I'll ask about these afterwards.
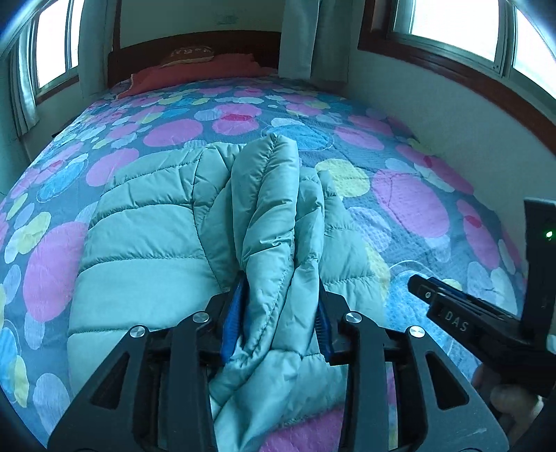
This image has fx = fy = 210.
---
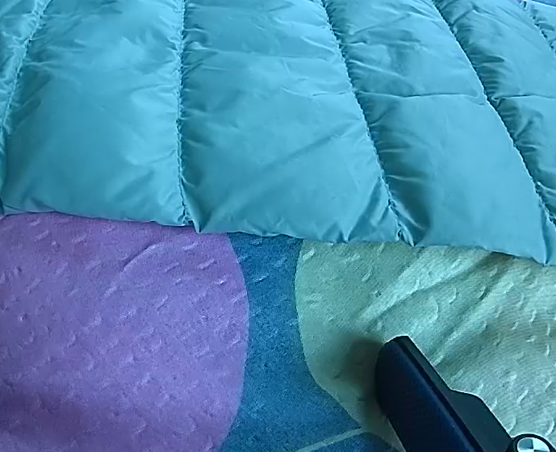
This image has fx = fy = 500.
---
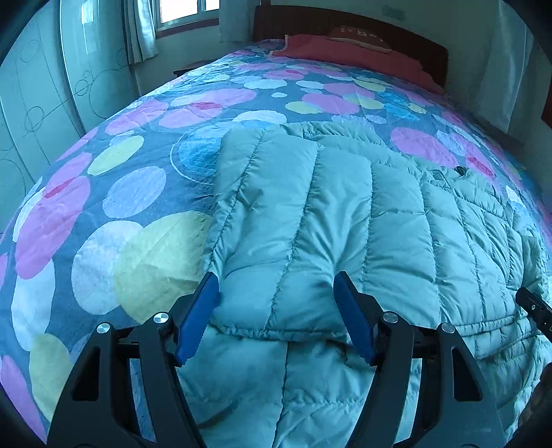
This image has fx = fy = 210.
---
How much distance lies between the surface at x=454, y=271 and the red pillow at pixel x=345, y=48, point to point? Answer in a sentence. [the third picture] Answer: The red pillow at pixel x=345, y=48 lies at a distance from the surface at x=454, y=271 of about 123.8 centimeters.
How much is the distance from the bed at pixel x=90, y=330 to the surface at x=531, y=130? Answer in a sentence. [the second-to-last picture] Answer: Going straight from the bed at pixel x=90, y=330 to the surface at x=531, y=130 covers 14.2 centimeters.
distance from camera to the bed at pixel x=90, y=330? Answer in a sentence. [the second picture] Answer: Looking through the camera, the bed at pixel x=90, y=330 is about 10.2 centimeters away.
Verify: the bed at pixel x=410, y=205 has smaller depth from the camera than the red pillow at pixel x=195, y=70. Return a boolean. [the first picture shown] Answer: true
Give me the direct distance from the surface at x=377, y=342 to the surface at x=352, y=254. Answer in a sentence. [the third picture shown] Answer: The real-world distance between the surface at x=377, y=342 and the surface at x=352, y=254 is approximately 7.0 centimeters.
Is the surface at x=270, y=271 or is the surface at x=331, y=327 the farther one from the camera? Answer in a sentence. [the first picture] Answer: As for the surface at x=270, y=271 and the surface at x=331, y=327, the farther away is the surface at x=270, y=271.
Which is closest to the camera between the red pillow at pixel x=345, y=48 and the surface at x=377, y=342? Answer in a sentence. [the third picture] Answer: Of the red pillow at pixel x=345, y=48 and the surface at x=377, y=342, the shallower in depth is the surface at x=377, y=342.
